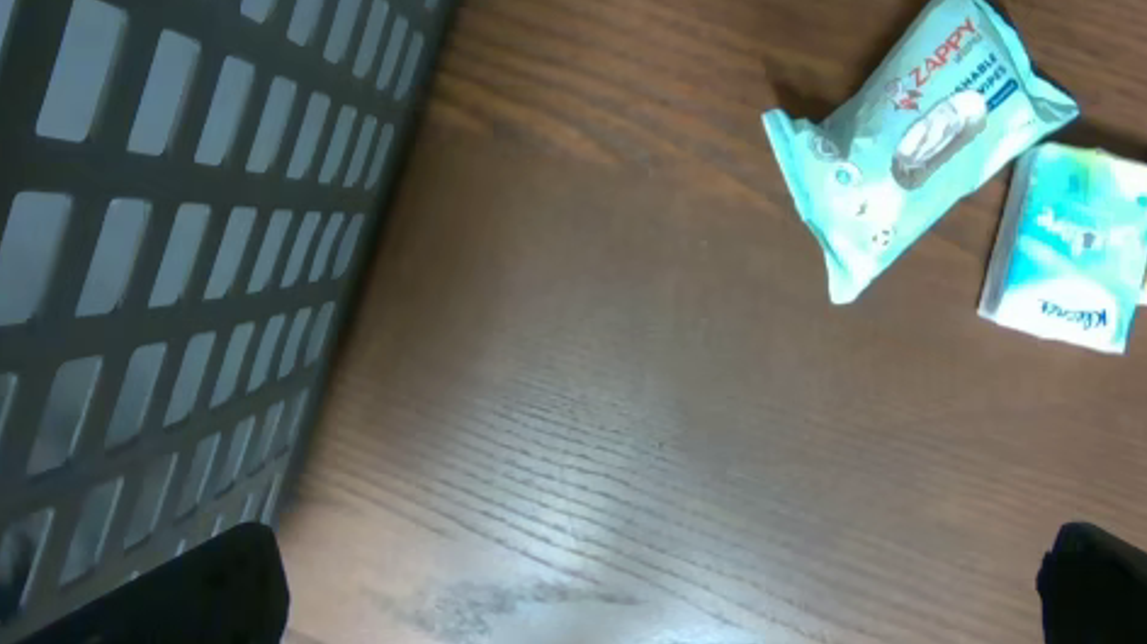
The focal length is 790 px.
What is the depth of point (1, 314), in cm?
14.0
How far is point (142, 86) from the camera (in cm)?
15.6
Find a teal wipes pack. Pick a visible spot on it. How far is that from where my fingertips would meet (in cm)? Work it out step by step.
Where the fingertips would meet: at (648, 570), depth ≈ 9.5 cm
Teal wipes pack: at (953, 108), depth ≈ 29.6 cm
Forward = object depth - fingertip depth = 29.6 - 9.5 = 20.1 cm
Right of the fingertips ≈ 11.3 cm
Down from the fingertips ≈ -10.3 cm
Distance = √(forward² + right² + down²) = √(20.1² + 11.3² + (-10.3)²) = 25.3 cm
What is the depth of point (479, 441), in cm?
35.4
